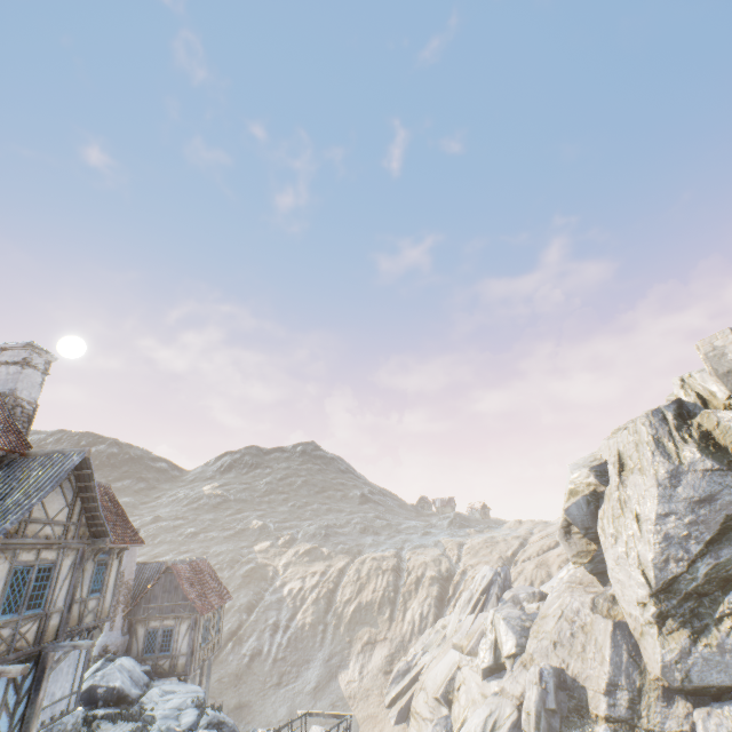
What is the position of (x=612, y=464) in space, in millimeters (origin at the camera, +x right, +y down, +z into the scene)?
(17836, 7159, 26484)

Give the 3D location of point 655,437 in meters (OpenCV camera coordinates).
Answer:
(17.58, 4.33, 22.19)

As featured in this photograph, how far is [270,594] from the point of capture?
5400 centimetres

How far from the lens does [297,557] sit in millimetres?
66875

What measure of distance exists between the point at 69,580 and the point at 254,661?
39.1 meters

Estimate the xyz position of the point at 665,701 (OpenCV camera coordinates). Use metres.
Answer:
(15.90, 17.84, 19.45)

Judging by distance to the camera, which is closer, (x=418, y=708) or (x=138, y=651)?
(x=138, y=651)

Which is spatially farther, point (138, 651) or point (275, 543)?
point (275, 543)

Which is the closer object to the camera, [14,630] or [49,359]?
[14,630]

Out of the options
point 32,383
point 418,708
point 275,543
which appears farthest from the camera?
point 275,543

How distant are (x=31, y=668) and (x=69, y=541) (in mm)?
3559

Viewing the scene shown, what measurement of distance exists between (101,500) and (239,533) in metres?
68.8

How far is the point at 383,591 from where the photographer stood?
171 ft

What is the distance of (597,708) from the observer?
21.0 meters

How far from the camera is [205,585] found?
26188 mm

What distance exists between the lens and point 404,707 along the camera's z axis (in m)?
33.3

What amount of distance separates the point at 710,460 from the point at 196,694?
2868 centimetres

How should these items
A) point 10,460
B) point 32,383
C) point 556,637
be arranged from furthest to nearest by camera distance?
point 556,637 → point 32,383 → point 10,460

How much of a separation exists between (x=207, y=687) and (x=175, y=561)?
9.24 meters

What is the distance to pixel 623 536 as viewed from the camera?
23.0 m

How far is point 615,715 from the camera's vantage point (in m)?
20.3

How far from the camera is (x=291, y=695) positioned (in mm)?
37344

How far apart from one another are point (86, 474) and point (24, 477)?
168cm
